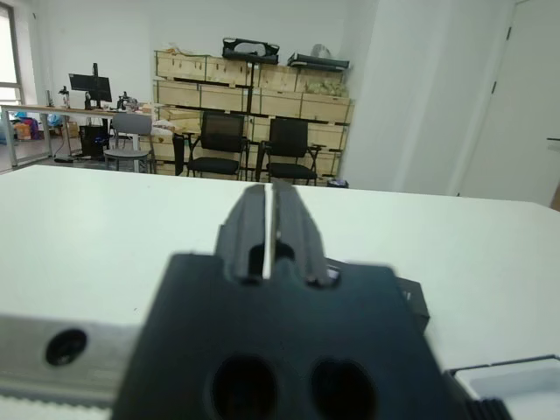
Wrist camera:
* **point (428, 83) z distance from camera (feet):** 8
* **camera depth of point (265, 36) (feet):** 11
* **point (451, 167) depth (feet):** 9
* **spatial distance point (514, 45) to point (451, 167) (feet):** 4
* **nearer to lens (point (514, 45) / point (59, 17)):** point (514, 45)
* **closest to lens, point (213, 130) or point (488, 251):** point (488, 251)
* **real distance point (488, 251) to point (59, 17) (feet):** 16
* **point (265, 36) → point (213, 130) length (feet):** 5
